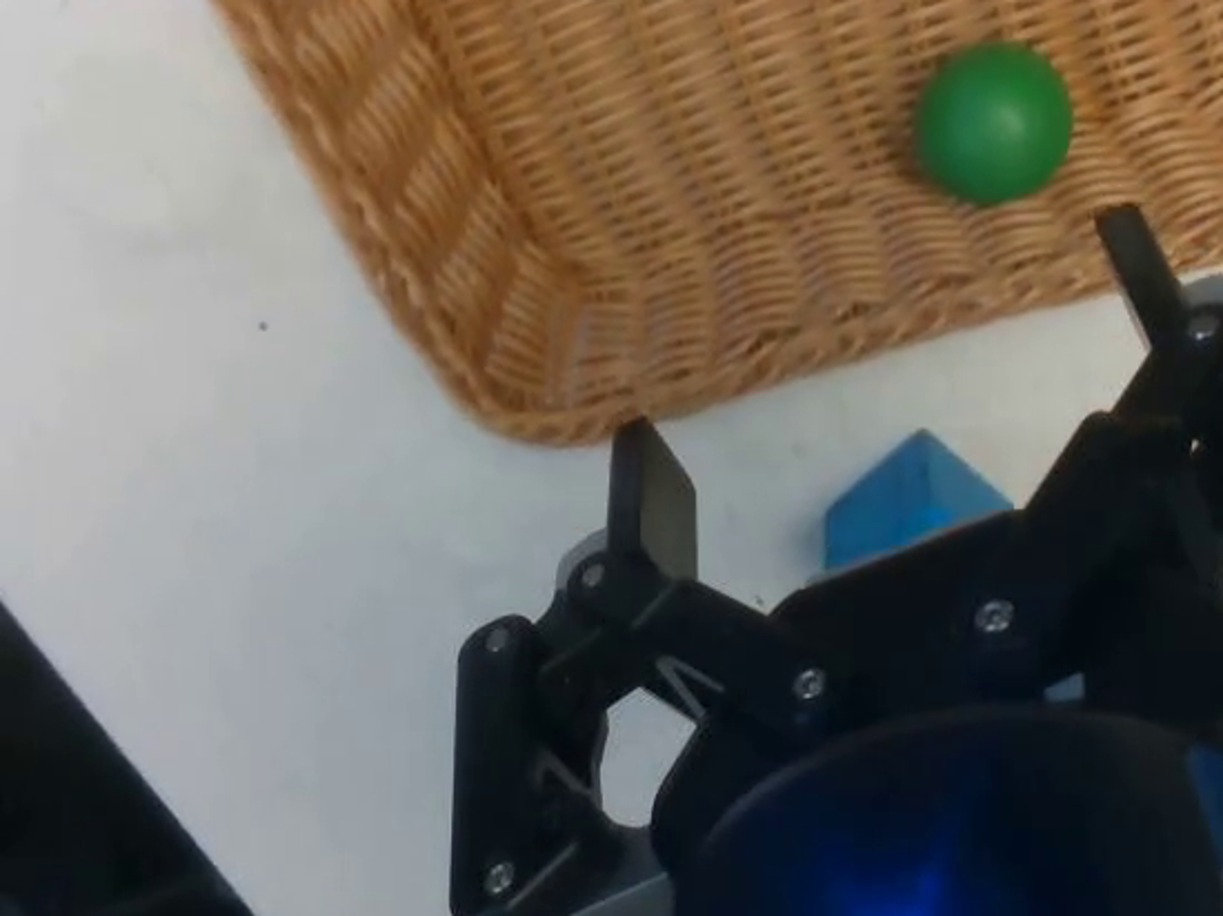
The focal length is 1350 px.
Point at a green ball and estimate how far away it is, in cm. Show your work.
Pixel: (995, 110)
Edge pixels: (925, 88), (1063, 156)
Apparent span = √((1063 - 925)² + (156 - 88)²) = 154 px
Physical span ≈ 4.2 cm
Distance from the camera = focal length · physical span / apparent span = 1350 · 4.2 / 154 = 36.8 cm
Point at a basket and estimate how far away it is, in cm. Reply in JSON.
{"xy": [630, 196], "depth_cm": 41.7}
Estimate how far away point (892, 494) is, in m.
0.45
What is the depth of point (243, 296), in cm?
45.9
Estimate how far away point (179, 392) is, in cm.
48.1
